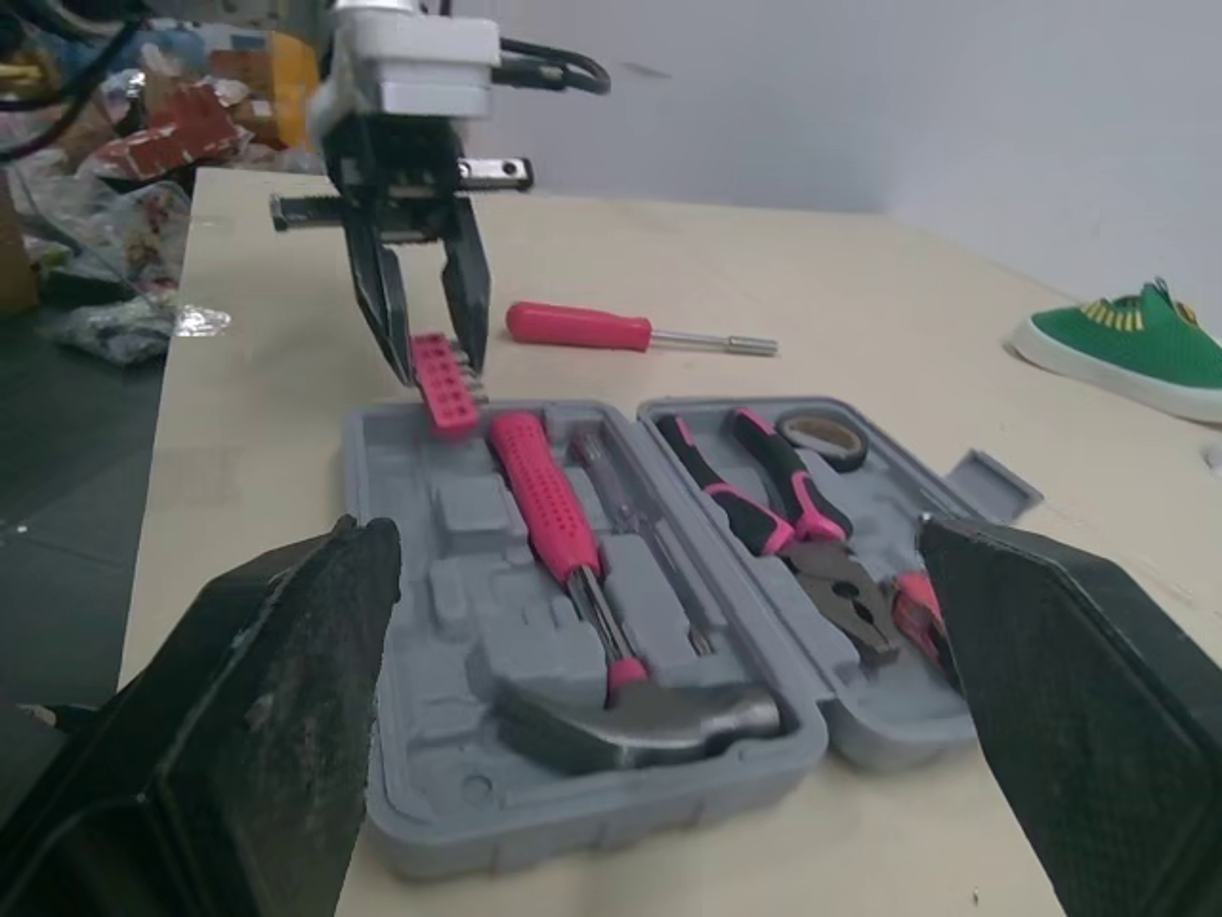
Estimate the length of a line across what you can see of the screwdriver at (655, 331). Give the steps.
Real span ≈ 17.2 cm
Endpoints: (506, 320), (775, 341)
Span in pixels = sqrt((775 - 506)^2 + (341 - 320)^2) = 270 px
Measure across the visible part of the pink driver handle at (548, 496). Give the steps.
Real span ≈ 2.0 cm
Endpoints: (520, 509), (569, 487)
Span in pixels = sqrt((569 - 520)^2 + (509 - 487)^2) = 54 px
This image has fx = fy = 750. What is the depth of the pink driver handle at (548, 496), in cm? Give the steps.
Depth = focal length * real span / span in pixels = 750 * 2.0 / 54 = 27.8 cm
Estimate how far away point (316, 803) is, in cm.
6.8
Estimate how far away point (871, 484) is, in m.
0.339
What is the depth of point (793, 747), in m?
0.192
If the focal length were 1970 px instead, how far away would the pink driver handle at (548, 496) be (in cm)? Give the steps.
Depth = focal length * real span / span in pixels = 1970 * 2.0 / 54 = 73.0 cm
